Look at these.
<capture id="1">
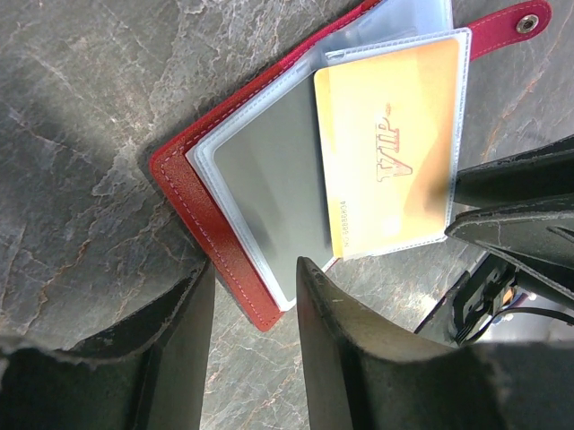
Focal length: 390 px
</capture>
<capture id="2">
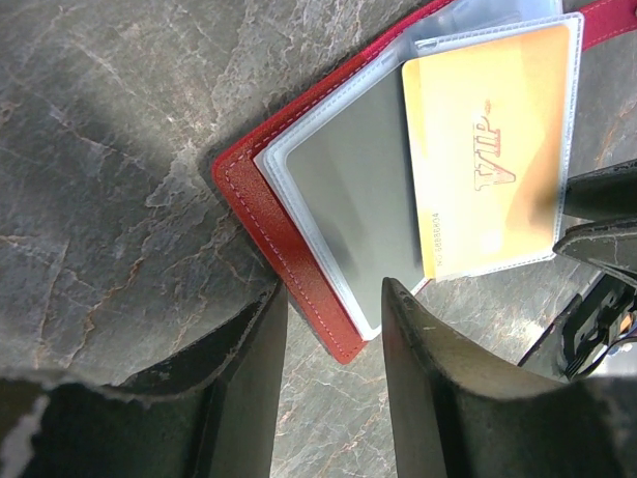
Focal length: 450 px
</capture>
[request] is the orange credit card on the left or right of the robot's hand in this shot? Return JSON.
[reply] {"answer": "right"}
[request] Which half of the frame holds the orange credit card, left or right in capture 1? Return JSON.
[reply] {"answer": "right"}
